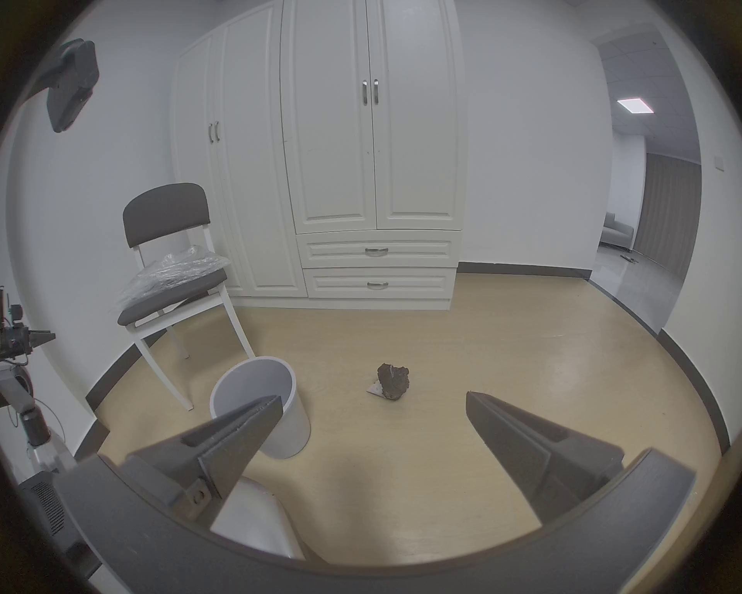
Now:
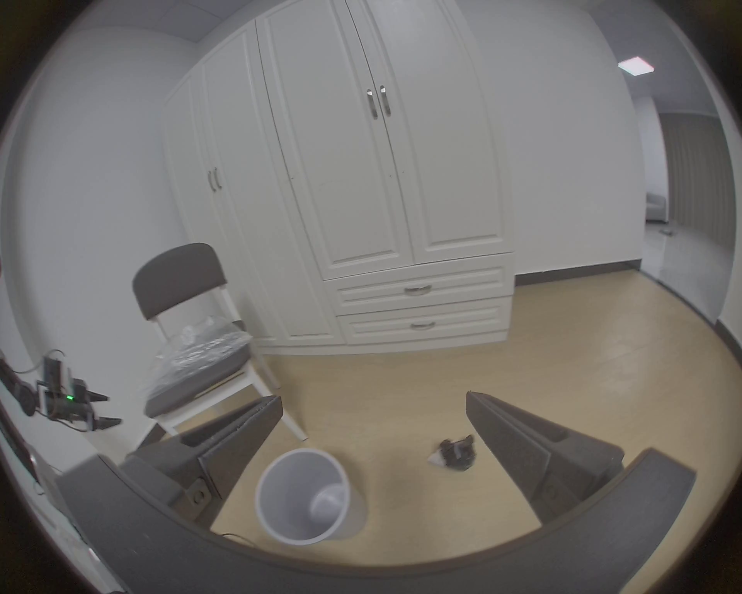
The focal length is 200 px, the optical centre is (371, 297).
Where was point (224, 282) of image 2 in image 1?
[207, 222]
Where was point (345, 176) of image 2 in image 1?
[330, 146]
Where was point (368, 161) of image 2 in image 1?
[352, 138]
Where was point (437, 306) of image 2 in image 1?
[391, 269]
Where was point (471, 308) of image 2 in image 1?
[420, 275]
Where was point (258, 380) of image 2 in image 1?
[229, 302]
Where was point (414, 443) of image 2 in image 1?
[358, 377]
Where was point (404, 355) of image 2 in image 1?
[359, 312]
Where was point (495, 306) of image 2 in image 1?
[441, 276]
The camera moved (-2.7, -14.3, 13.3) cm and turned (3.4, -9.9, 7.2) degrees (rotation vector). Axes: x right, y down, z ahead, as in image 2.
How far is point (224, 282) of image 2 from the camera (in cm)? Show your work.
In image 1: (207, 222)
Lens distortion: too large to triangulate
Depth: about 69.7 cm
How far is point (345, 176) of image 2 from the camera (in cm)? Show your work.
In image 1: (330, 146)
Lens distortion: too large to triangulate
Depth: about 64.8 cm
